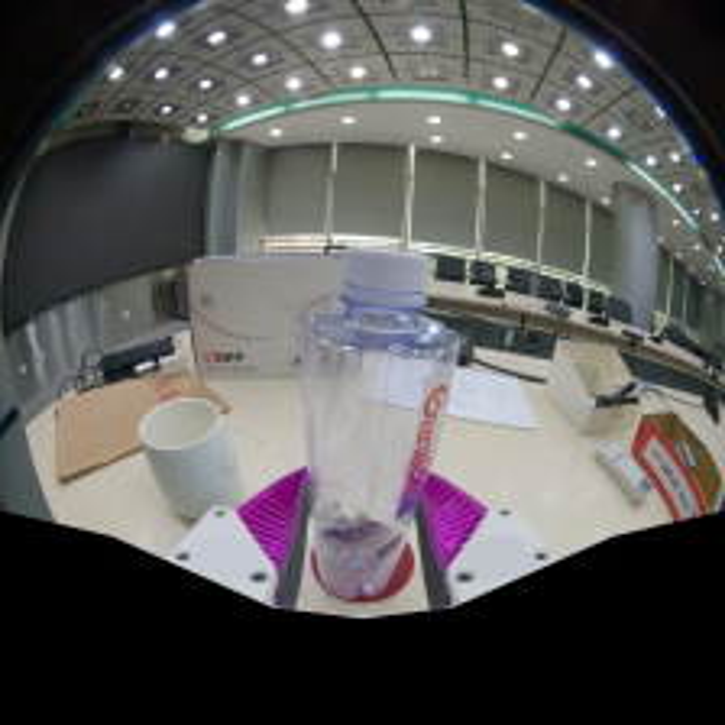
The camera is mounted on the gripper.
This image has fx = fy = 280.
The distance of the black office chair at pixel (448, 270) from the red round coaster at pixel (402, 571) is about 4932 mm.
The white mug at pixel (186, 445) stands 99 mm high.
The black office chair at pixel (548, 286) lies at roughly 4373 mm from the camera.
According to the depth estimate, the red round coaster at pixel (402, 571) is 189 mm from the camera.
